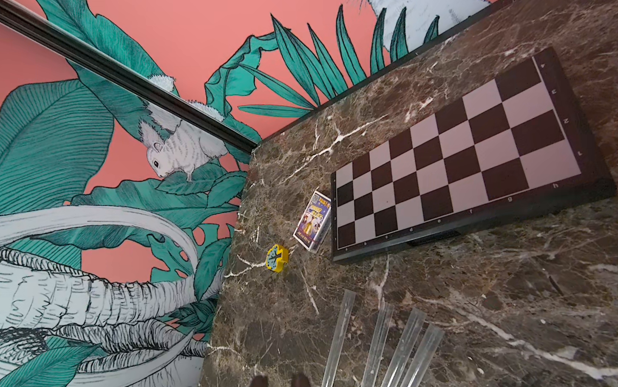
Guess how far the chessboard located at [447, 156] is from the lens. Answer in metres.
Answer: 0.347m.
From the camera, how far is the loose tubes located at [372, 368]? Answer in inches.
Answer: 13.6in.
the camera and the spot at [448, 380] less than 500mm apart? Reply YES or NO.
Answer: YES.
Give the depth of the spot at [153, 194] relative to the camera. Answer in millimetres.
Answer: 680mm.
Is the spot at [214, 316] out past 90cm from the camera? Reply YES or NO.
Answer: NO.
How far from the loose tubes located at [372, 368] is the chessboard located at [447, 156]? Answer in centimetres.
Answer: 25.0cm.
